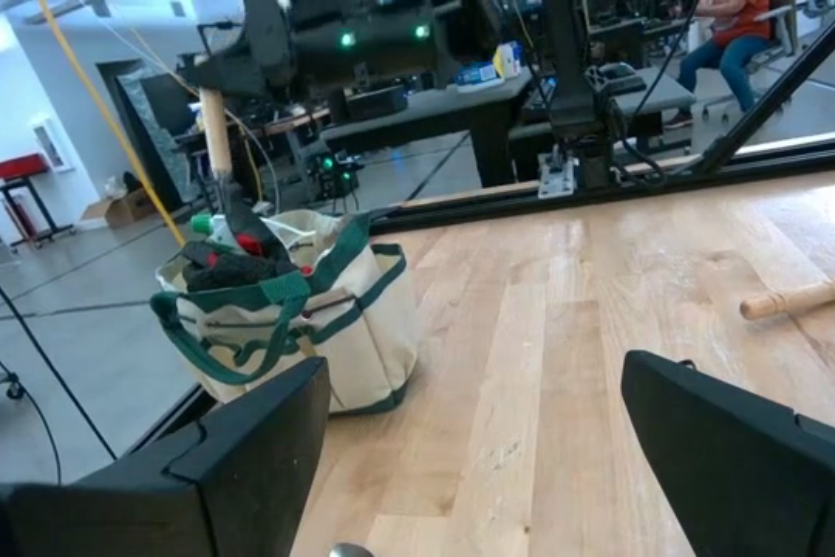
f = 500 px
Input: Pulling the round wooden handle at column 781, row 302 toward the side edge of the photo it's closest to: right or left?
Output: Right.
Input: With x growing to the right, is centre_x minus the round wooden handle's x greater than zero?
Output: No.
